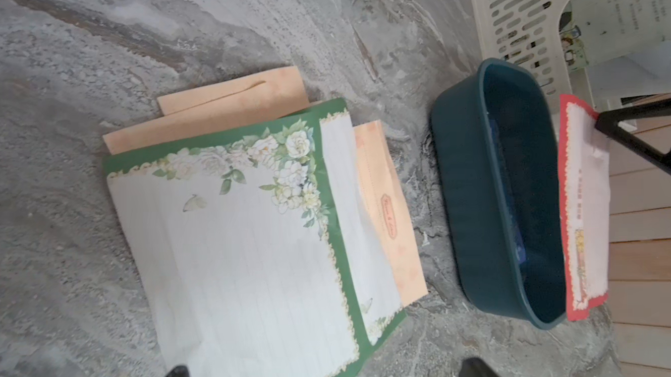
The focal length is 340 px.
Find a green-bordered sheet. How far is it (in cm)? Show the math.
Position in the image: (264, 268)
Edge pixels: (154, 319), (384, 256)
Size in pixels = √((384 - 154)² + (319 - 256)²) = 238 px
Actual size ≈ 15.1 cm
Depth = focal length × actual size / size in pixels = 340 × 15.1 / 238 = 21.6 cm
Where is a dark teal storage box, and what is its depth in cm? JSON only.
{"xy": [499, 176], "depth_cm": 29.2}
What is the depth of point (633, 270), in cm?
59.7
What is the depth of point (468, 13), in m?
0.46
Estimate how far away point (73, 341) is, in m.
0.16
